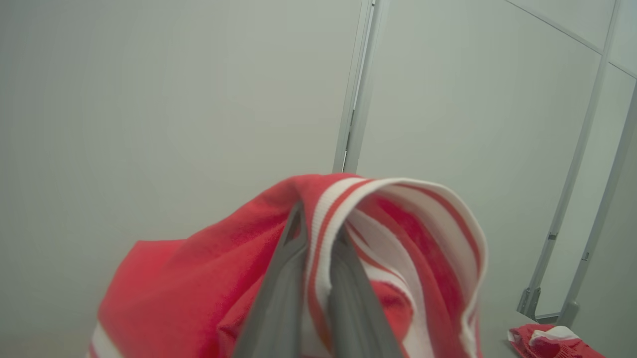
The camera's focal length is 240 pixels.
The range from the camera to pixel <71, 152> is 0.488m.
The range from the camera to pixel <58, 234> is 0.509m.
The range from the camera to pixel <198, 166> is 0.572m.
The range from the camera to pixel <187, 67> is 0.523m.
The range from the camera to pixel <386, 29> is 0.630m.
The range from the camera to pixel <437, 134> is 0.746m.
